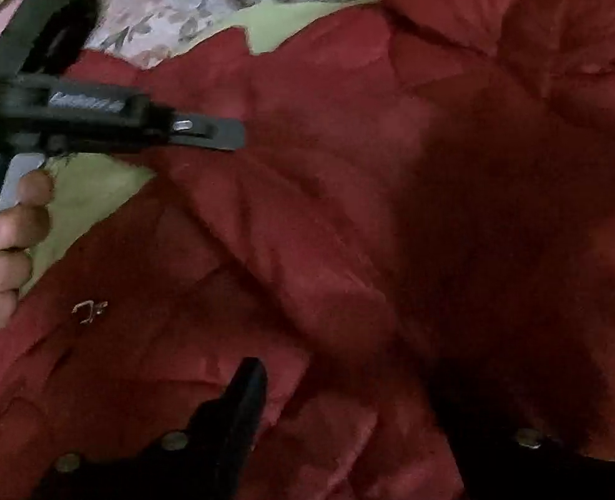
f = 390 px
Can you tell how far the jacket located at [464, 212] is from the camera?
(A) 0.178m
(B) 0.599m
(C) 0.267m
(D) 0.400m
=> A
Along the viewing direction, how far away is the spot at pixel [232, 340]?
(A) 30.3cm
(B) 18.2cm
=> B
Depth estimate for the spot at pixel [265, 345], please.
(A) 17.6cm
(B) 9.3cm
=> A
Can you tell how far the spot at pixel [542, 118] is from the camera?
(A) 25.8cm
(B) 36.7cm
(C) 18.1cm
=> C
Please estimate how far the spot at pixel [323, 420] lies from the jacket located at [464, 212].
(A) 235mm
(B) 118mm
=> B
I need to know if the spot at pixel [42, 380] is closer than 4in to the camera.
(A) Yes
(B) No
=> B
